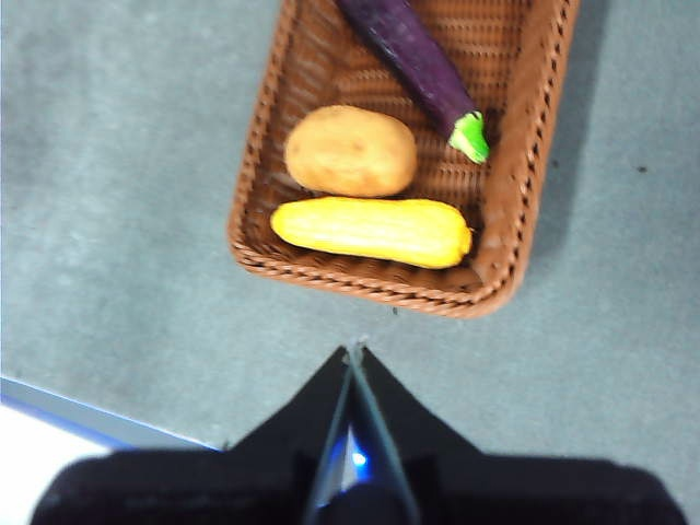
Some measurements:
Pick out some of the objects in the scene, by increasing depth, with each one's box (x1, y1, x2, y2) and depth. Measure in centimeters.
yellow corn cob: [270, 197, 471, 269]; 30.0 cm
brown potato: [284, 105, 417, 197]; 30.4 cm
purple eggplant: [336, 0, 489, 163]; 33.2 cm
brown wicker basket: [229, 0, 579, 317]; 34.8 cm

